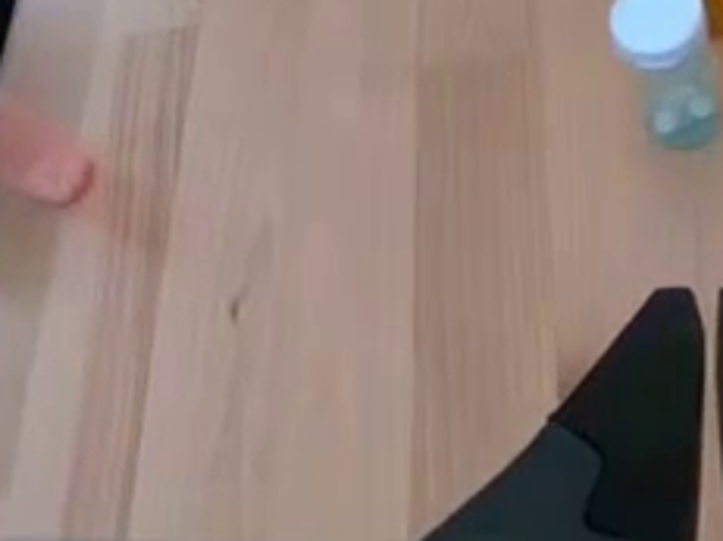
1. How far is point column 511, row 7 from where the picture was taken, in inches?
14.5
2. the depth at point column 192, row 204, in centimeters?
39.4
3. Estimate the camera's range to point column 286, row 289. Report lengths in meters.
0.363
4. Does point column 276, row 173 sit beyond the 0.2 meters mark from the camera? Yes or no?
Yes.
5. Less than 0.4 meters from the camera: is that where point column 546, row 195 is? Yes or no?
Yes.
